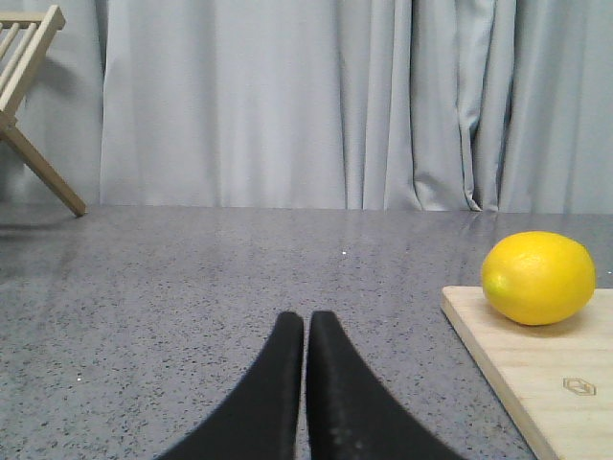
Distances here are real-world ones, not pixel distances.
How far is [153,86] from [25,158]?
8.32 inches

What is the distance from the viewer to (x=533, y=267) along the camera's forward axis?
1.022ft

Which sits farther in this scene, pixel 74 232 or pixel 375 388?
pixel 74 232

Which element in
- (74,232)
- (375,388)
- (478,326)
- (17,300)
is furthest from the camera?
(74,232)

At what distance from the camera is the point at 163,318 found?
1.227 feet

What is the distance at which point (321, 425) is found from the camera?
0.263 feet

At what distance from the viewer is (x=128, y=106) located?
0.684 metres

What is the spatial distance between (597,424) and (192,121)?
60.0 centimetres

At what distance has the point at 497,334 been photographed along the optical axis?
0.323 metres

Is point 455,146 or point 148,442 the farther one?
point 455,146

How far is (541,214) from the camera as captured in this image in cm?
71.1

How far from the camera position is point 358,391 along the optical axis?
7.5 cm

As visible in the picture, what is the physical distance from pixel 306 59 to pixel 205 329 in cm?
44.6

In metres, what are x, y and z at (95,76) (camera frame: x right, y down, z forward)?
(-0.301, -0.191, 0.676)

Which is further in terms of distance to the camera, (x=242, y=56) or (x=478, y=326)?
(x=242, y=56)

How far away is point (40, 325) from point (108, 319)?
4.8cm

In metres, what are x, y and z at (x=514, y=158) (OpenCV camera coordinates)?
(0.305, -0.076, 0.698)

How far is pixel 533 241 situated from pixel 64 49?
25.30 inches

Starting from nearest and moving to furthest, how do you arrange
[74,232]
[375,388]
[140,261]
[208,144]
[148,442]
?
[375,388]
[148,442]
[140,261]
[74,232]
[208,144]

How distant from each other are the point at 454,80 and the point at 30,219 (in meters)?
0.605

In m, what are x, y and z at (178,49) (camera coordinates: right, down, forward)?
(-0.180, -0.225, 0.665)

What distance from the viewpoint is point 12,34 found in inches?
23.56

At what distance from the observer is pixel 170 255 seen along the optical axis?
0.513 metres
